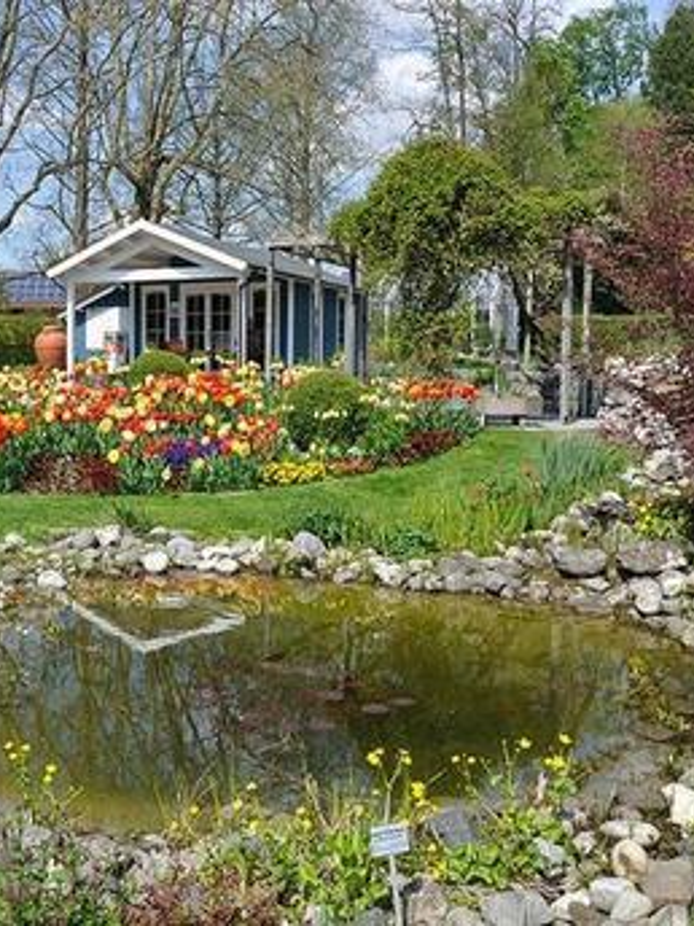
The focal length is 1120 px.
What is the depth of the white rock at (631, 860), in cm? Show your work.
Endpoints: (629, 839), (629, 879)
Actual size ≈ 12.8 cm
Size in pixels = 879 - 839 = 40 px
Depth = focal length * actual size / size in pixels = 1120 * 12.8 / 40 = 358.4 cm
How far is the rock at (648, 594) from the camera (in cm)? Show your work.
Endpoints: (646, 577), (646, 616)
Actual size ≈ 24.7 cm
Size in pixels = 616 - 577 = 39 px
Depth = focal length * actual size / size in pixels = 1120 * 24.7 / 39 = 709.3 cm
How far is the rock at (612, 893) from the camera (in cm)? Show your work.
Endpoints: (588, 888), (632, 888)
Actual size ≈ 13.4 cm
Size in pixels = 632 - 588 = 44 px
Depth = focal length * actual size / size in pixels = 1120 * 13.4 / 44 = 341.1 cm
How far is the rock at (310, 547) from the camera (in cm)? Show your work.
Endpoints: (291, 546), (326, 546)
Actual size ≈ 24.8 cm
Size in pixels = 326 - 291 = 35 px
Depth = focal length * actual size / size in pixels = 1120 * 24.8 / 35 = 793.6 cm
